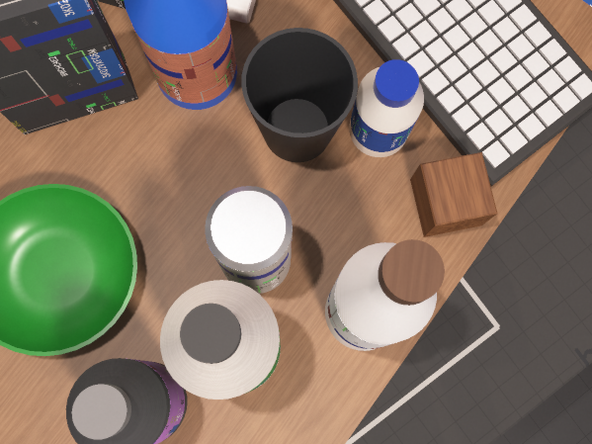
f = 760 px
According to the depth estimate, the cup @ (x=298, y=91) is 24 inches from the camera.
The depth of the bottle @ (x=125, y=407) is 17 inches.
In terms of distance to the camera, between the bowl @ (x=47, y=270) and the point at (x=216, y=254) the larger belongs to the bowl @ (x=47, y=270).
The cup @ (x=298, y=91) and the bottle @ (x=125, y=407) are 11 inches apart.
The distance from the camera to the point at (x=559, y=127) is 24 inches.
